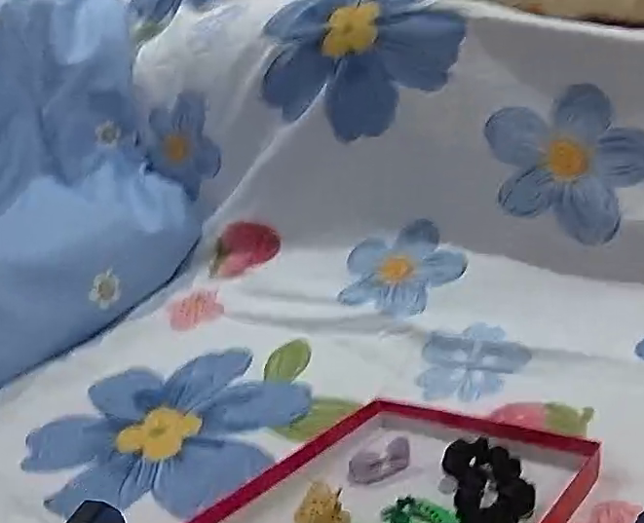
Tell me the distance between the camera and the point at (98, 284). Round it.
Depth: 74 cm.

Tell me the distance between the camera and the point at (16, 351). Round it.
Depth: 66 cm.

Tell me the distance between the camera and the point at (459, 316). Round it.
Depth: 60 cm.

